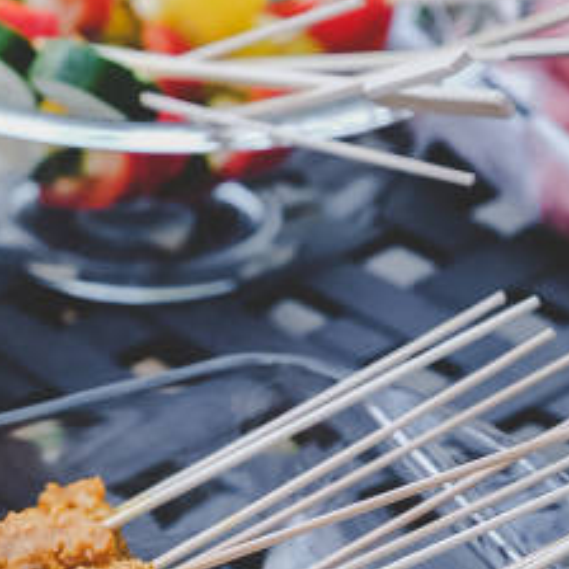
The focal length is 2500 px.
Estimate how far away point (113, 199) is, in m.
0.79
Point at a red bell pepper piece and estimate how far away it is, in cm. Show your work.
Location: (354, 21)
Endpoints: (275, 13), (389, 8)
Apparent size = sqrt((389 - 275)^2 + (13 - 8)^2) = 114 px
Physical size: about 3.7 cm
Depth = focal length * physical size / apparent size = 2500 * 3.7 / 114 = 81.1 cm
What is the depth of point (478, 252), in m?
0.82
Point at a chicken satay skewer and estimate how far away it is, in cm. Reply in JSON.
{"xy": [387, 499], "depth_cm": 65.4}
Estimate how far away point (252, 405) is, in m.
0.71
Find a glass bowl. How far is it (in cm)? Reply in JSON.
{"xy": [1, 138], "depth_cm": 76.4}
